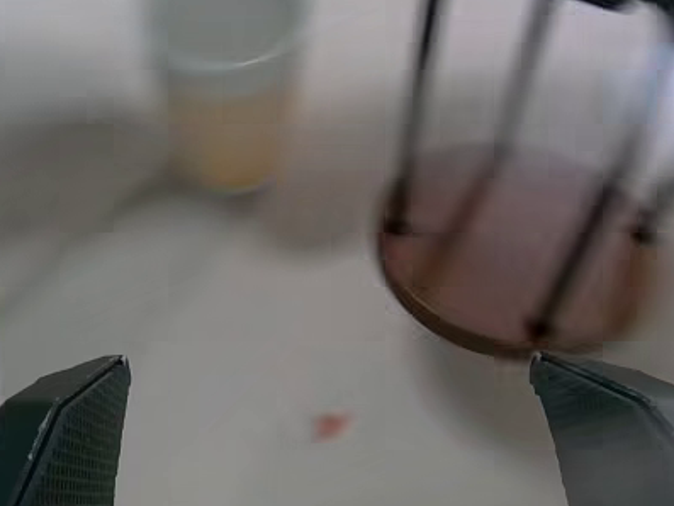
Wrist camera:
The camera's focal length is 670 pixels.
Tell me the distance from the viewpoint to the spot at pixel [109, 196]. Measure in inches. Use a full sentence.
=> The spot at pixel [109, 196] lies at roughly 12.8 in from the camera.
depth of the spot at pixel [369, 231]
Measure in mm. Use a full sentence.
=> In camera coordinates, the spot at pixel [369, 231] has a depth of 316 mm.
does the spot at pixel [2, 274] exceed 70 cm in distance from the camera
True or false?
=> False.
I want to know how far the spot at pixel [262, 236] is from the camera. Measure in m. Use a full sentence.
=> Looking through the camera, the spot at pixel [262, 236] is about 0.316 m away.
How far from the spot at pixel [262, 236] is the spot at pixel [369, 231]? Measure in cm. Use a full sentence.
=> The segment joining the spot at pixel [369, 231] and the spot at pixel [262, 236] has a length of 5.0 cm.
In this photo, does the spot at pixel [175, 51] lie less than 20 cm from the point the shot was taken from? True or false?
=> False.
